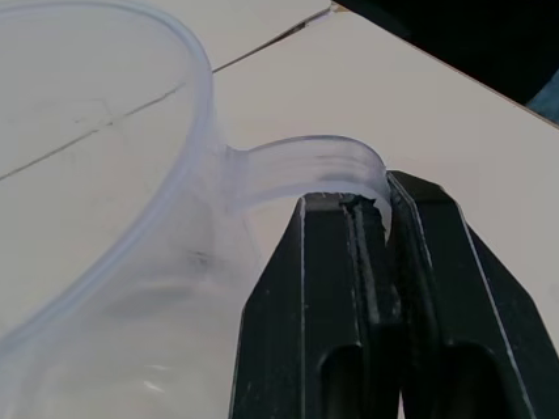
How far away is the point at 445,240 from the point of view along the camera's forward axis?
6.7 cm

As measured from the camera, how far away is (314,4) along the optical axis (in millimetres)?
307

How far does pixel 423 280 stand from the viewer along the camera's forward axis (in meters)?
0.063

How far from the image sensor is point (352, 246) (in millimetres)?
69

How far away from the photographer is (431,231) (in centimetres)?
6.8

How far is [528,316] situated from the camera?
62 millimetres
